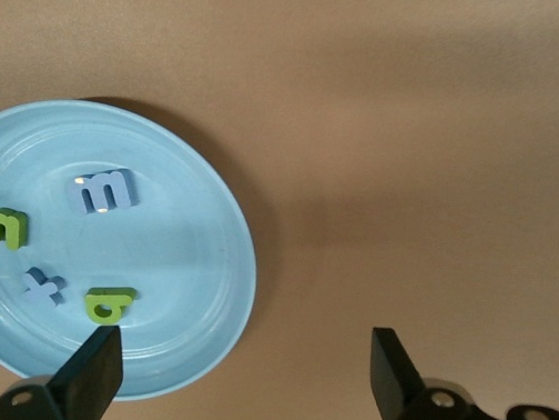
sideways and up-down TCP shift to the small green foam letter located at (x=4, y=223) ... Left 16 cm, up 3 cm.
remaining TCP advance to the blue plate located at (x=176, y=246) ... 11 cm.
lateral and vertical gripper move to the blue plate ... Left 5 cm, up 2 cm.
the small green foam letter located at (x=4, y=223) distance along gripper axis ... 10 cm.
